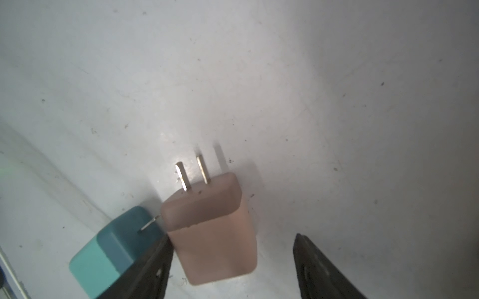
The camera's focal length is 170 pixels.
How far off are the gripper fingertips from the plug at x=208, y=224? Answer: 24 mm.
